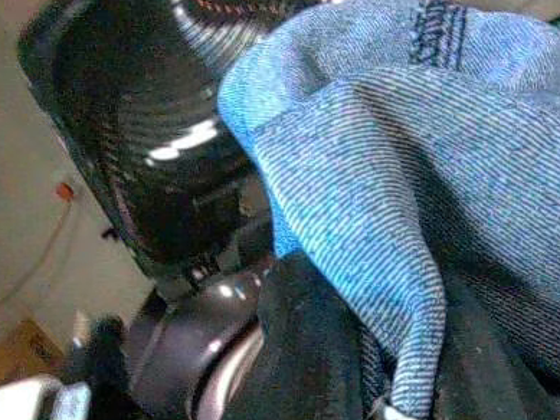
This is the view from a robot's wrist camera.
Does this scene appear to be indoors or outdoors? It appears to be indoors, with a plain pale wall in the background.
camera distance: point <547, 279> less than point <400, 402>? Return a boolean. false
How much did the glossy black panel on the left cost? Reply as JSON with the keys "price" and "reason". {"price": null, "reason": "The price can't be told from the photo."}
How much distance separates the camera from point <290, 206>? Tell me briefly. Approximately 8 centimeters.
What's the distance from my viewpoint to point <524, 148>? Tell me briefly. Depth: 8 centimeters.
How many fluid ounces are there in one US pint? There are 16 US fluid ounces in one US pint.
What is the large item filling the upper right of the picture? Blue denim clothing, likely jeans
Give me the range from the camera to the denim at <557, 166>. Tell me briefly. Roughly 8 centimeters.
